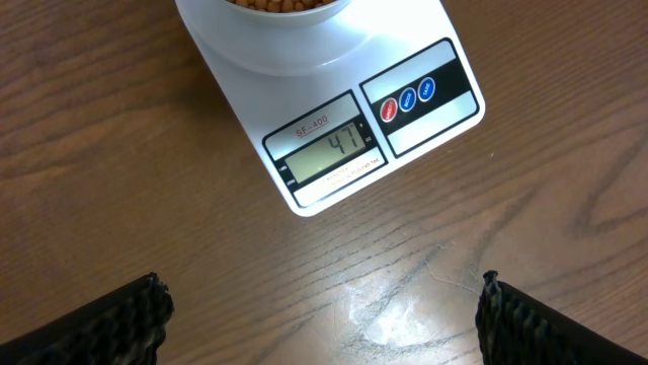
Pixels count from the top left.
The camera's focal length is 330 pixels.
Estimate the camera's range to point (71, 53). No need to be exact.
About 23cm.
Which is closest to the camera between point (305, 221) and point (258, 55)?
Point (258, 55).
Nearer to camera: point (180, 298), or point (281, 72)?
Point (281, 72).
